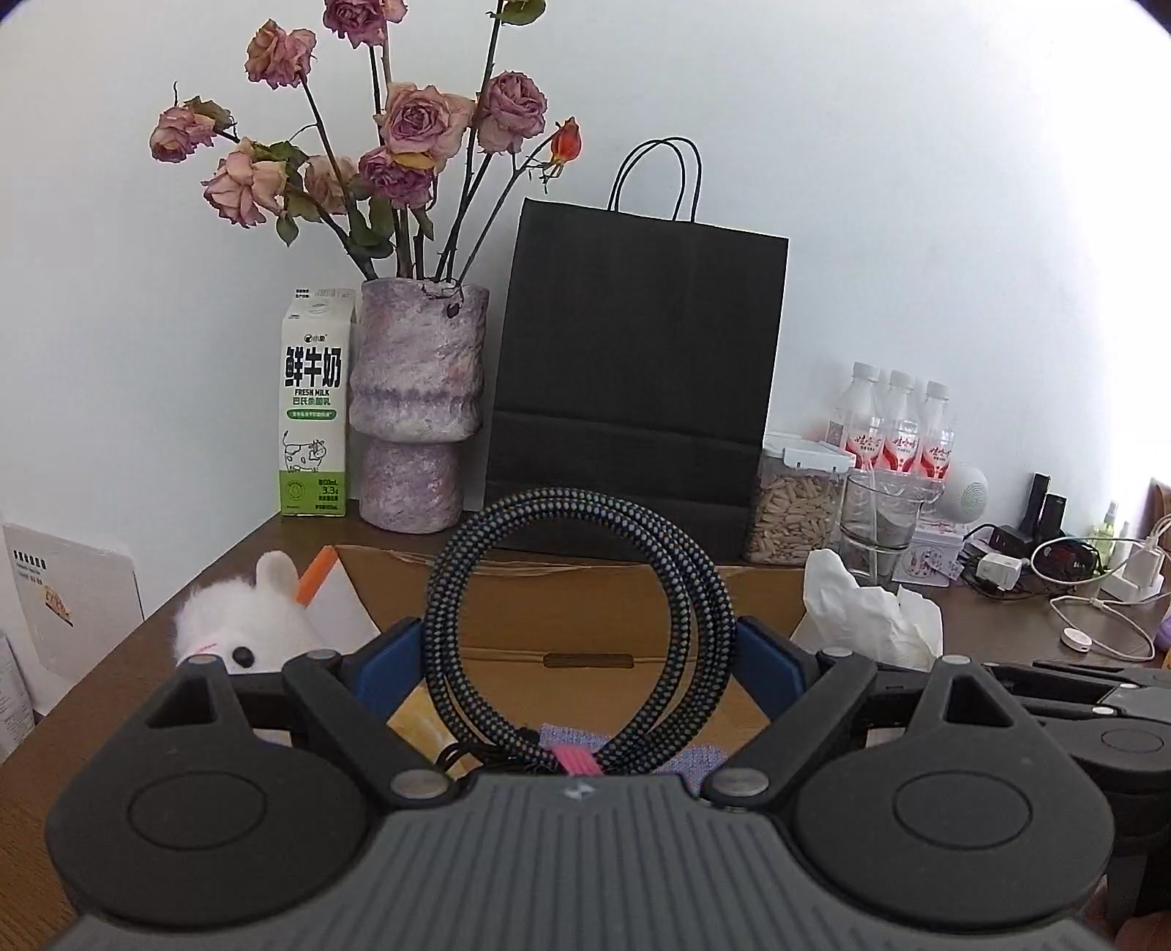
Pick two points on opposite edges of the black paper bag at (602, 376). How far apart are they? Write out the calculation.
Actual size ~ 25.0 cm
Endpoints: (499, 361), (768, 401)
Size in the image = sqrt((768 - 499)**2 + (401 - 361)**2) = 272 px
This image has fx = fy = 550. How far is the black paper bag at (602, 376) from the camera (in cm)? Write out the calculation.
Distance from the camera = focal length * actual size / size in the image = 550 * 25.0 / 272 = 50.6 cm
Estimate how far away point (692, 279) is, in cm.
46.9
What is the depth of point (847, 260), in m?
0.56
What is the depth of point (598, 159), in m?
0.52
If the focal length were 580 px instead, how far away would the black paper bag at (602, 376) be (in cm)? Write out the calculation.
Distance from the camera = focal length * actual size / size in the image = 580 * 25.0 / 272 = 53.3 cm
